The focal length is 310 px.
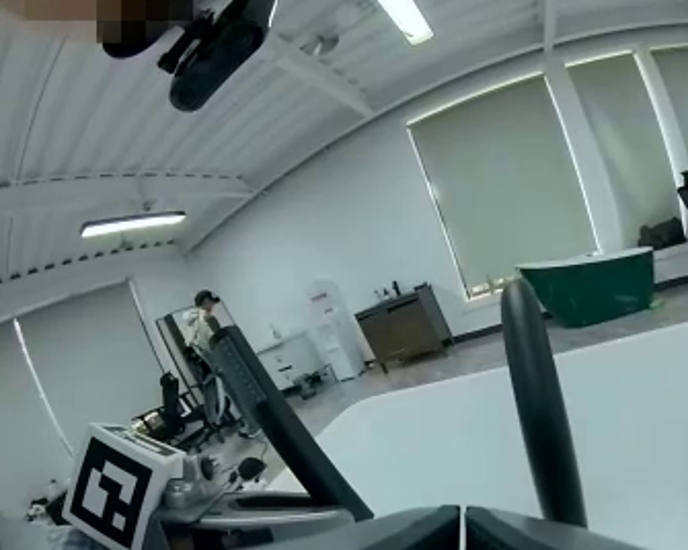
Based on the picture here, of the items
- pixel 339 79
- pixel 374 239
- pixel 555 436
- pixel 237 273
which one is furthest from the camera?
pixel 237 273

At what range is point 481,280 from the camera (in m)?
3.254

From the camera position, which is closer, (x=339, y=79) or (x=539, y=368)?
(x=539, y=368)

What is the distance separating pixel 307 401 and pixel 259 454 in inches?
45.36

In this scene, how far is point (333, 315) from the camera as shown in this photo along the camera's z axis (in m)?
3.933

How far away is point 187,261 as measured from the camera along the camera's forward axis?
17.102 ft

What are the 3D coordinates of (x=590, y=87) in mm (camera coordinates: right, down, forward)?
(2286, -2157, 2420)

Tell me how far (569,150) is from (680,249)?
1.557 metres

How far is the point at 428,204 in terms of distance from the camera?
11.165 ft

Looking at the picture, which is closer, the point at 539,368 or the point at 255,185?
the point at 539,368

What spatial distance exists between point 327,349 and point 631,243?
3.788m

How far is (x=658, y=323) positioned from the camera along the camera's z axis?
1.498 meters

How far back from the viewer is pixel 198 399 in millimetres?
3963

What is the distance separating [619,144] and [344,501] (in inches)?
148.84

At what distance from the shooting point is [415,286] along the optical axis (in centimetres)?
354.7

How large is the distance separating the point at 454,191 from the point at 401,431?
3024 mm

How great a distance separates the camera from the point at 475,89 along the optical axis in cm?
303.4

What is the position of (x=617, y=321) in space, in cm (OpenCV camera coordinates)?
(225.9, 28.4, 190.5)

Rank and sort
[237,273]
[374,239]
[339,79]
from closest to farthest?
[339,79] < [374,239] < [237,273]

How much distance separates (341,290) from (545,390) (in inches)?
153.72

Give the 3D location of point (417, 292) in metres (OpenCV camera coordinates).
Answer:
(0.721, 0.161, 3.044)

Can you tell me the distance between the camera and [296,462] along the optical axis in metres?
0.195
